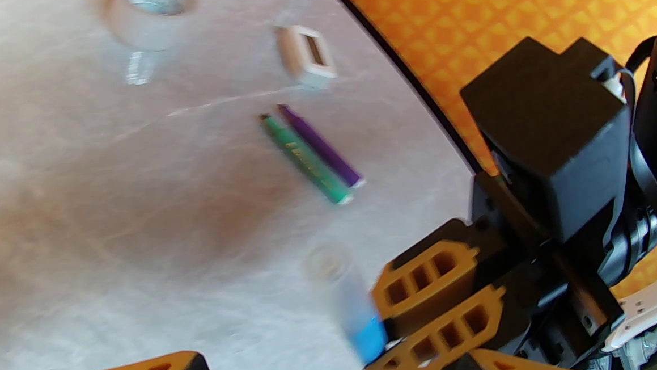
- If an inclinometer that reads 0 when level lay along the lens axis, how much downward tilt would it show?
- about 41°
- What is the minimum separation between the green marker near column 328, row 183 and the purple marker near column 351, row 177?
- about 13mm
